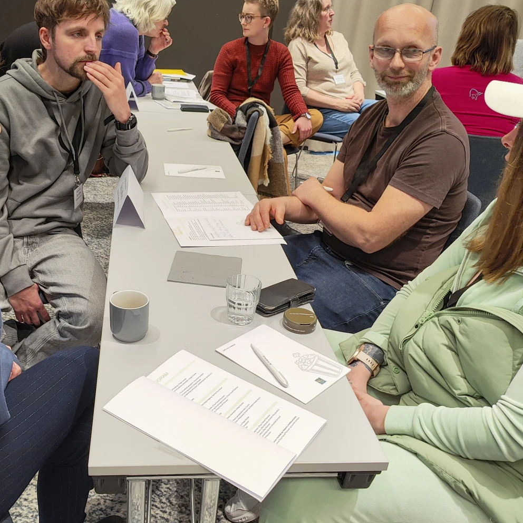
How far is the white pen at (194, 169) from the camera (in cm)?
225.2
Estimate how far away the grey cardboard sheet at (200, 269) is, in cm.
146.3
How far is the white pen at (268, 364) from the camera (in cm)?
110.8
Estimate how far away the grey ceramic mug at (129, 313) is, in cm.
114.5
